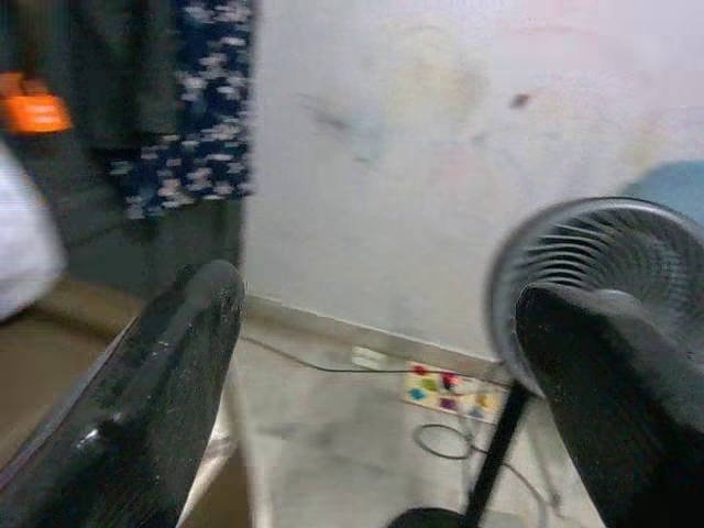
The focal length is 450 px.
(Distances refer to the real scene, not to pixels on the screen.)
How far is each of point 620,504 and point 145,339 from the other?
0.076 m

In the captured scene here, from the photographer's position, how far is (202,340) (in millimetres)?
75

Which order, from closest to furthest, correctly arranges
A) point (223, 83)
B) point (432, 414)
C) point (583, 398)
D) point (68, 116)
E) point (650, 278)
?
point (583, 398), point (650, 278), point (68, 116), point (223, 83), point (432, 414)

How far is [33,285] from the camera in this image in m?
0.303

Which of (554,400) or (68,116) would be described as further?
(68,116)

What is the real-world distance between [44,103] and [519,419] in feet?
2.747

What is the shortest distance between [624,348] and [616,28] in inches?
48.28

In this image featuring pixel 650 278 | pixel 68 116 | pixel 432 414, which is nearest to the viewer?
pixel 650 278

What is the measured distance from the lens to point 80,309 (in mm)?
311

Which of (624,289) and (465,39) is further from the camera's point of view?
(465,39)

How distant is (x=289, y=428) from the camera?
1.091 m

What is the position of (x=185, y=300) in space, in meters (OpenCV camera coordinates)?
(-0.028, 0.006, 0.075)

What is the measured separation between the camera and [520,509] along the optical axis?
3.220 feet

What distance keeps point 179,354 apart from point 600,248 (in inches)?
20.40

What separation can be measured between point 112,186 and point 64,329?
0.622 m

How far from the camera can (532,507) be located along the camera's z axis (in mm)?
990

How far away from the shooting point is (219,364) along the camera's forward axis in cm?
8.7

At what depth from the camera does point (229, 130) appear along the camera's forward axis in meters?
1.011

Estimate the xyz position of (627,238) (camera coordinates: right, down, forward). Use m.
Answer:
(0.300, -0.028, 0.482)

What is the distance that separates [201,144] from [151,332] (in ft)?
3.274

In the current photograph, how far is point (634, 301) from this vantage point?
19.25 inches

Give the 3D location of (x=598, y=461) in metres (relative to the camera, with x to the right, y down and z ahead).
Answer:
(0.040, 0.032, 0.072)

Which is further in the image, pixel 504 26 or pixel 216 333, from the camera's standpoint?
pixel 504 26
